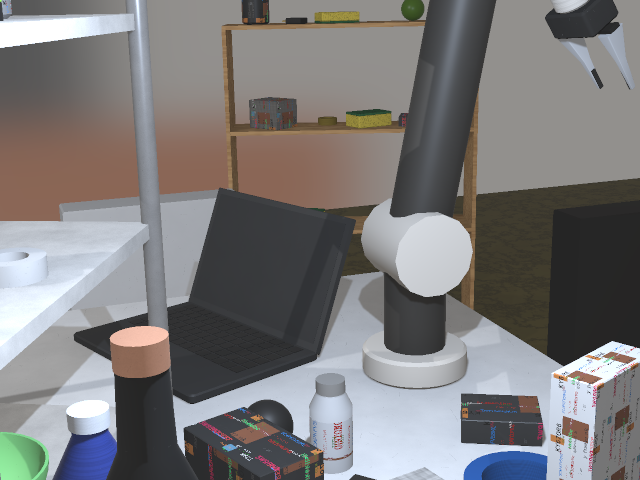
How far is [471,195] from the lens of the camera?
2.666 m

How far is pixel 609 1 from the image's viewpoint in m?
1.120

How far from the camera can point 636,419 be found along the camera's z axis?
30.69 inches

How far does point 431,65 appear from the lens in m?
1.081

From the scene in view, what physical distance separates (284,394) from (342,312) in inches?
12.03

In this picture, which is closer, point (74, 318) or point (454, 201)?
point (454, 201)

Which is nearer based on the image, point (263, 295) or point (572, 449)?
point (572, 449)

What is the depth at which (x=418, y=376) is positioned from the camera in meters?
1.126

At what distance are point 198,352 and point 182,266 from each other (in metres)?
1.021

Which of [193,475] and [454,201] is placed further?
[454,201]

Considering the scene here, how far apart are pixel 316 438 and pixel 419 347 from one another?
0.834ft

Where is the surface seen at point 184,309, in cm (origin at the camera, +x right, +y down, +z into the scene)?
(-20.5, 10.5, 140.2)

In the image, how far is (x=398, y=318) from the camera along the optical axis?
3.754ft

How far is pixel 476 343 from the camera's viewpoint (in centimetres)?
127.8

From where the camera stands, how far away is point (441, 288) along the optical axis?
43.92 inches

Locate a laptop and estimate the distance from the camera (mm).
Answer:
(249,296), 1342 mm

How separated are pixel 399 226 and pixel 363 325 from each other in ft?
0.958

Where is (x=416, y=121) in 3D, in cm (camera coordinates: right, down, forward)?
(11.4, -14.1, 109.9)
